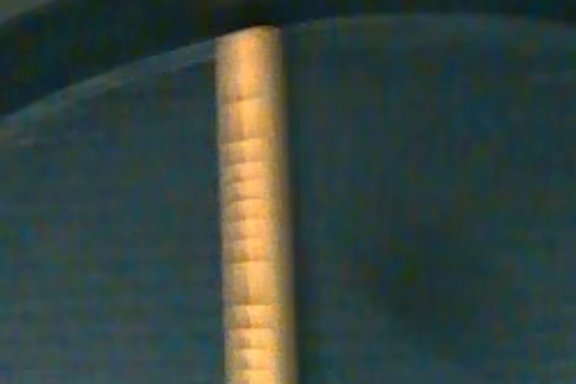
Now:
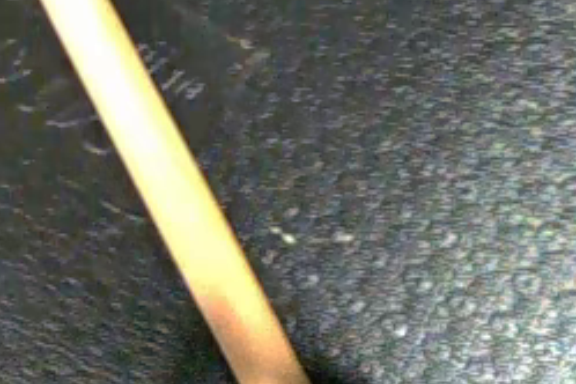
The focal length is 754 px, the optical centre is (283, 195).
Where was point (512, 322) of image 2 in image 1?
out of view
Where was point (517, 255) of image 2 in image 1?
out of view
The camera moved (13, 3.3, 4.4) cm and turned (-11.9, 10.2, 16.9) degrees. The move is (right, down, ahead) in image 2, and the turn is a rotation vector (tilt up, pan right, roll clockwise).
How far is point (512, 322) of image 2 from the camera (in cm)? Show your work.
Match in image 1: out of view, so can't triangulate
Estimated depth ≈ 10.0 cm
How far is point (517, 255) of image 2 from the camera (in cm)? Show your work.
Match in image 1: out of view, so can't triangulate
Estimated depth ≈ 9.9 cm
